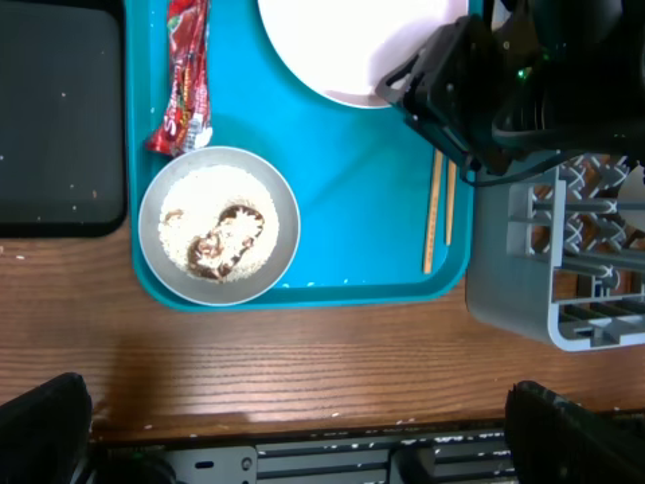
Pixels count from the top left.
For the point at [543, 127] versus the point at [139, 39], closer to the camera is the point at [543, 127].
From the viewpoint of this photo, the point at [450, 449] is 17.0 inches away.
Behind the point at [281, 164], at a greater camera distance, sits the point at [609, 300], by 3.2 inches.
The point at [139, 39] and the point at [609, 300] sit about 19.8 inches from each other.
